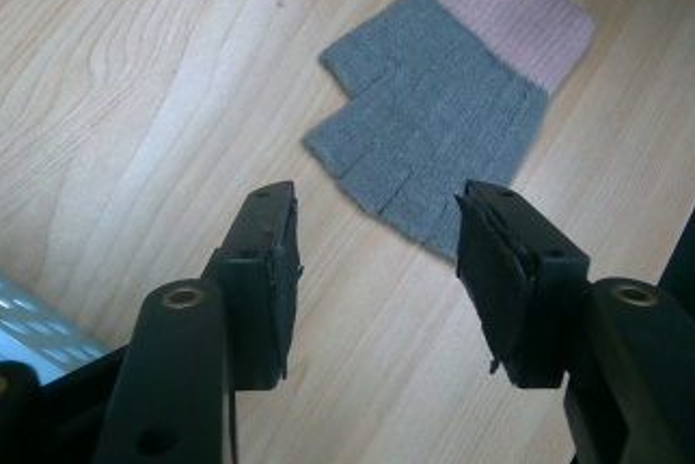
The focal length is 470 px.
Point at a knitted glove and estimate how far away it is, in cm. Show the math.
Location: (450, 70)
Endpoints: (364, 24), (526, 147)
Size in the image = sqrt((526 - 364)^2 + (147 - 24)^2) = 203 px
Actual size ≈ 10.2 cm
Depth = focal length * actual size / size in the image = 470 * 10.2 / 203 = 23.6 cm
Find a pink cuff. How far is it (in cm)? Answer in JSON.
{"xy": [534, 29], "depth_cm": 24.9}
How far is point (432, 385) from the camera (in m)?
0.207
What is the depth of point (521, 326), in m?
0.081
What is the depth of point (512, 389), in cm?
21.2
